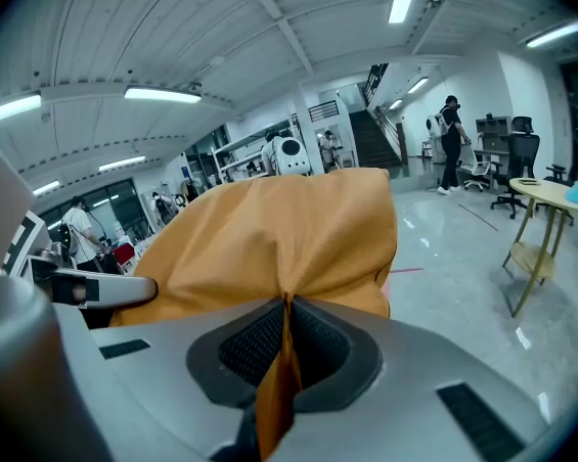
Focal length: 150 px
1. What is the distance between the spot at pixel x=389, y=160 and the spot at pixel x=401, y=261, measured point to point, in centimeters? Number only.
402.8
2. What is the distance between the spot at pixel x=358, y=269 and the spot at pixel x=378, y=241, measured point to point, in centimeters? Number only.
3.0
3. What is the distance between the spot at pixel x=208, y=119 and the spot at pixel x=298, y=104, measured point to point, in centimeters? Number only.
225.9
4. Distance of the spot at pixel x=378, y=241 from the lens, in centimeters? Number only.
12.2
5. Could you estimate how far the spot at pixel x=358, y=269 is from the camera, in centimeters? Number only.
11.6
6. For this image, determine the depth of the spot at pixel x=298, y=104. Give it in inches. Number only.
98.2
